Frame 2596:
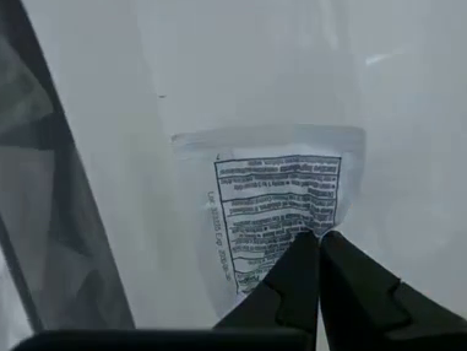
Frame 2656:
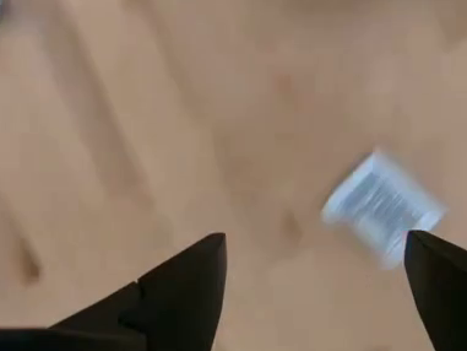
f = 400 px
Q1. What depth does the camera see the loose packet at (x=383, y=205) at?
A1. 8.7 inches

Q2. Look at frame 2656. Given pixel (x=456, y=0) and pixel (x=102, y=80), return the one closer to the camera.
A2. pixel (x=456, y=0)

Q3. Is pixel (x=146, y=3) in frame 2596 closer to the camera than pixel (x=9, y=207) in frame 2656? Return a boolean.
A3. true

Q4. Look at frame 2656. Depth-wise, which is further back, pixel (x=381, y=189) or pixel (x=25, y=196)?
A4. pixel (x=25, y=196)

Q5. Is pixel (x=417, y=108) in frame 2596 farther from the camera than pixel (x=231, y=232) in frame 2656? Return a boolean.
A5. false

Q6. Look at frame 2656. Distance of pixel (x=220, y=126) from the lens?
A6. 9.2 inches

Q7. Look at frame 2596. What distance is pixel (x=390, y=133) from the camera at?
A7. 5.3 inches

